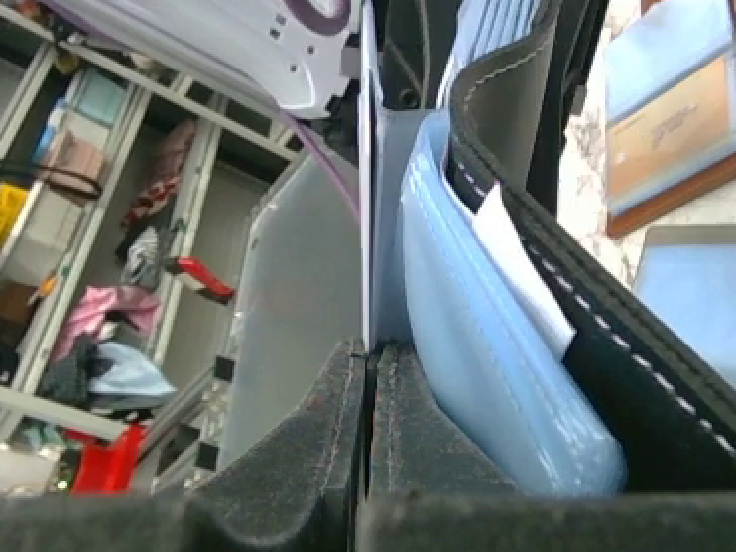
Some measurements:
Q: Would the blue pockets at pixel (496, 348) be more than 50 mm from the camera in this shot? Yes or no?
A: yes
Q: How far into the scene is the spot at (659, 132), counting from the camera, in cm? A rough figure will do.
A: 44 cm
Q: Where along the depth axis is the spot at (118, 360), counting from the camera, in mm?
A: 2227 mm
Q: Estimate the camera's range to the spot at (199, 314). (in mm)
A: 2547 mm
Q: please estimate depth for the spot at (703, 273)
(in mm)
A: 372 mm
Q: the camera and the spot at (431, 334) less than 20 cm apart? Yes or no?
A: yes
